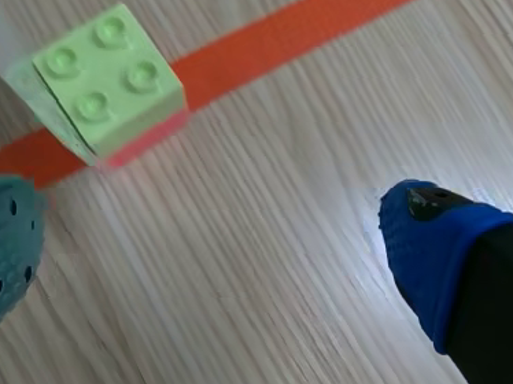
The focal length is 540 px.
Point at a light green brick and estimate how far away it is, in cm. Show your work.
Pixel: (106, 78)
Opposite edges: (76, 27), (143, 131)
Size in pixels = sqrt((143 - 76)**2 + (131 - 27)**2) = 124 px
True size ~ 3.5 cm
Depth = focal length * true size / size in pixels = 540 * 3.5 / 124 = 15.2 cm
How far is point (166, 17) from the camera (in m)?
0.199
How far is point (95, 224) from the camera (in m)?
0.185
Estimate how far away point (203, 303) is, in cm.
18.3
